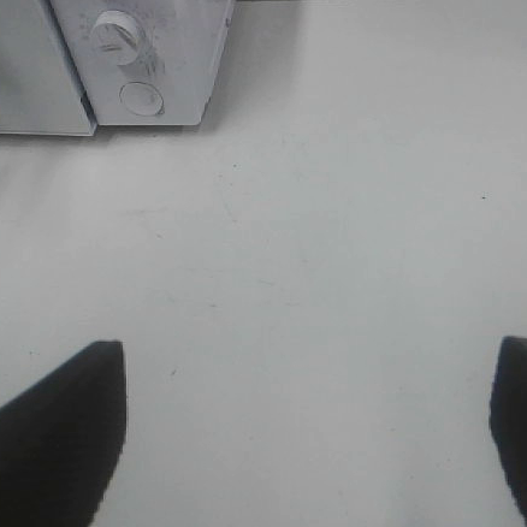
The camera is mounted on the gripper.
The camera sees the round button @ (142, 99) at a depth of 51 centimeters.
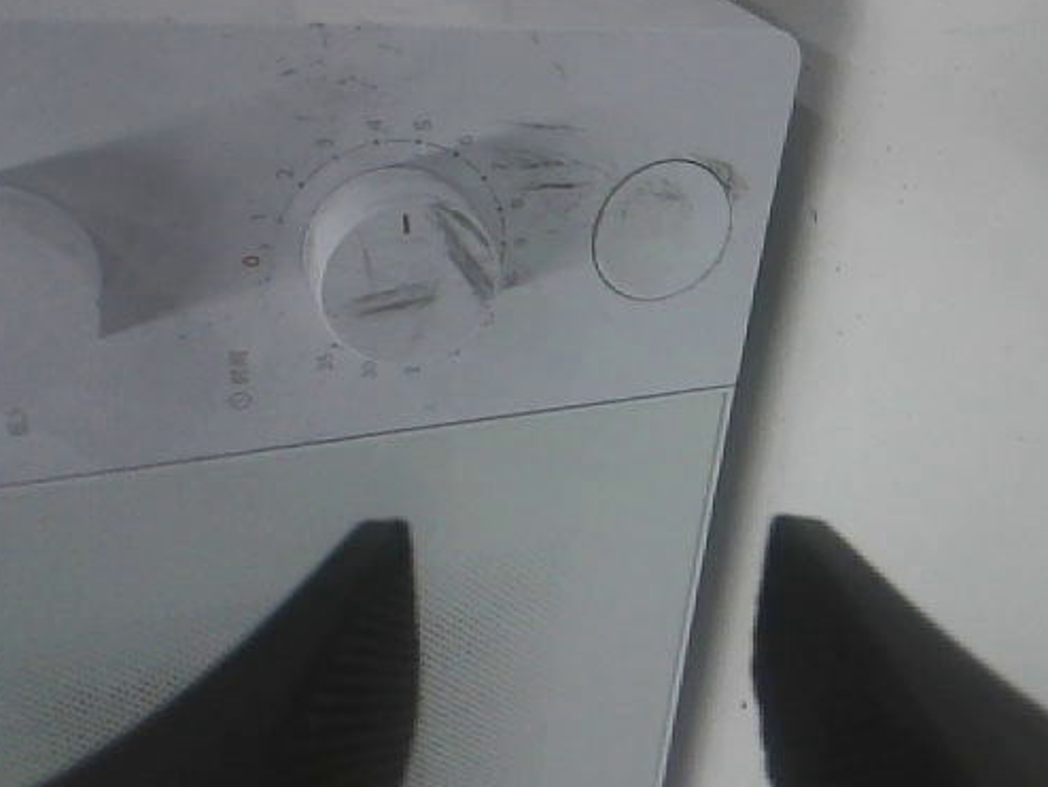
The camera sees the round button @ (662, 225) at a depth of 25 centimeters.
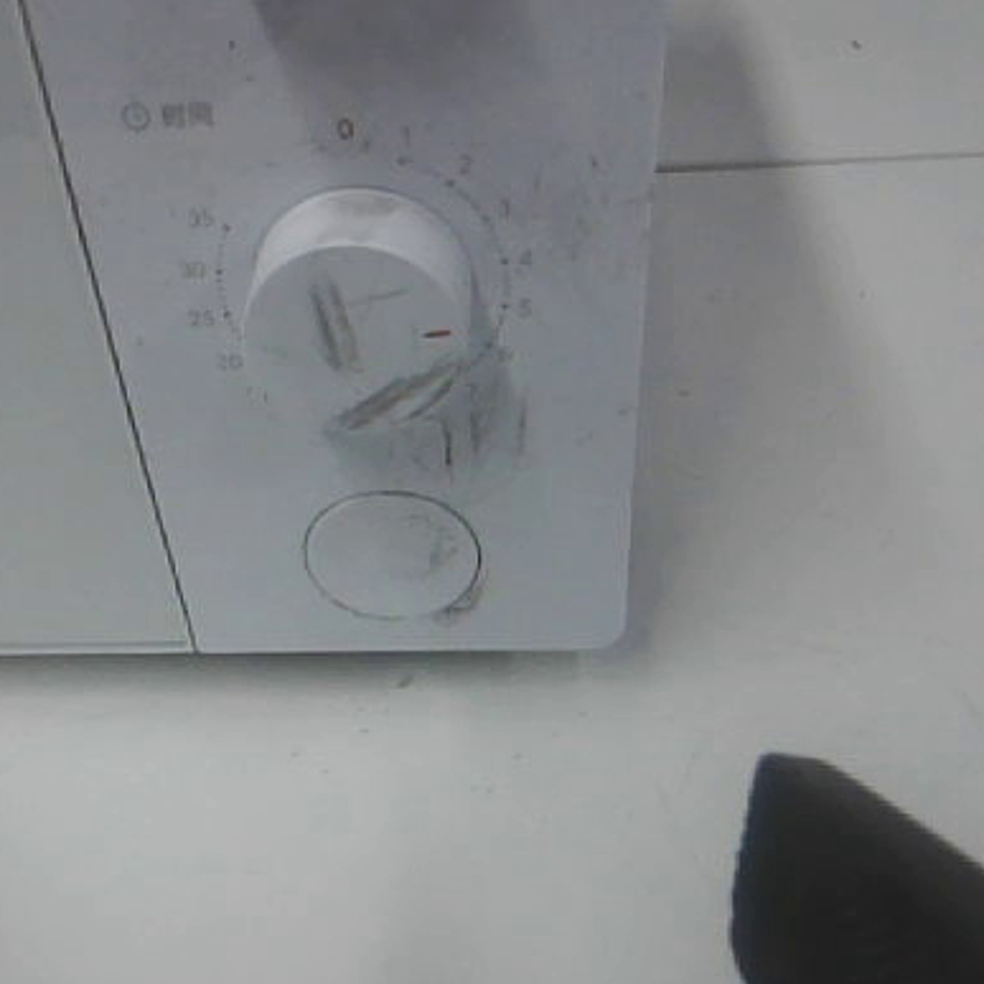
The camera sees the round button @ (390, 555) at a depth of 26 centimeters.
